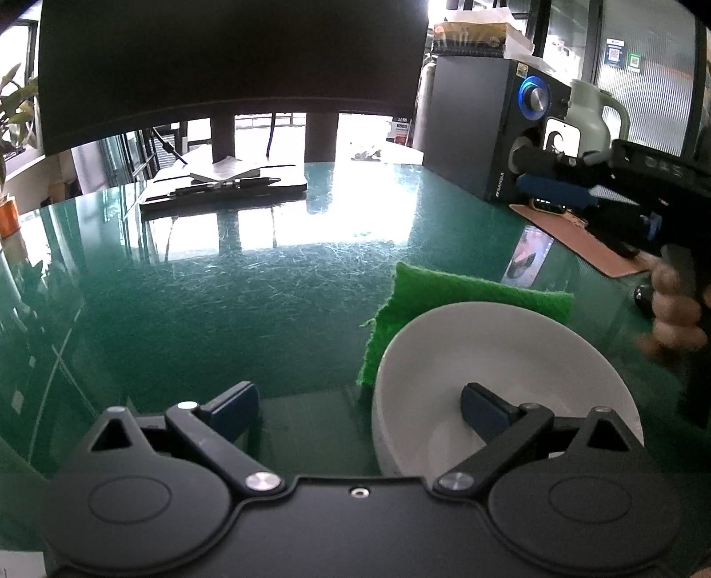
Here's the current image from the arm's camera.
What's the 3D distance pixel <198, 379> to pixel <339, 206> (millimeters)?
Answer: roughly 266 mm
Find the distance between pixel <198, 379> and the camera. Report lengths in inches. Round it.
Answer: roughly 6 in
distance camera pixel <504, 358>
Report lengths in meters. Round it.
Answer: roughly 0.16 m
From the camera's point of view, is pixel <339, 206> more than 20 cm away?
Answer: yes
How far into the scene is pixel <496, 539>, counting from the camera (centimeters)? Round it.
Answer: roughly 4 cm
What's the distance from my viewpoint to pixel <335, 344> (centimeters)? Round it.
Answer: roughly 19 cm
